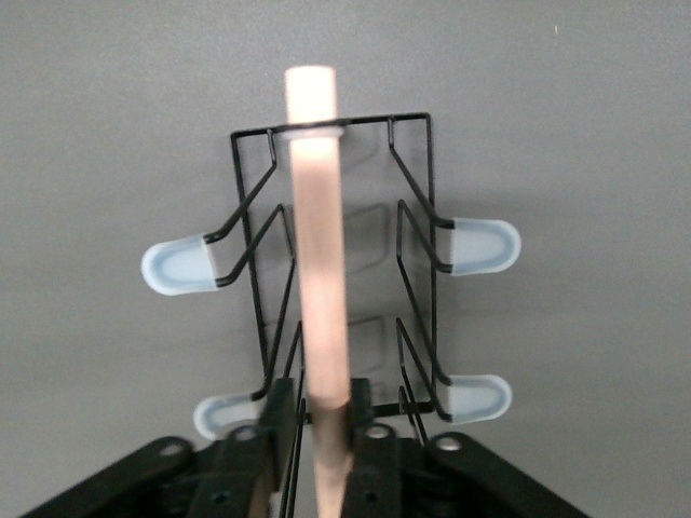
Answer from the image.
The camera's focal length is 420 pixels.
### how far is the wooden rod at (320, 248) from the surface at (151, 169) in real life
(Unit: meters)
0.209 meters

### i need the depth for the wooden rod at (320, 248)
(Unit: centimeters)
12.2 centimeters

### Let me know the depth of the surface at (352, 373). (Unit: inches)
13.0 inches

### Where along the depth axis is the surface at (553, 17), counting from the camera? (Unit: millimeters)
260 millimeters

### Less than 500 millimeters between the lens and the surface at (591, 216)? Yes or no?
Yes

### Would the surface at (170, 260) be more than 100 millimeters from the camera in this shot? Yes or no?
Yes

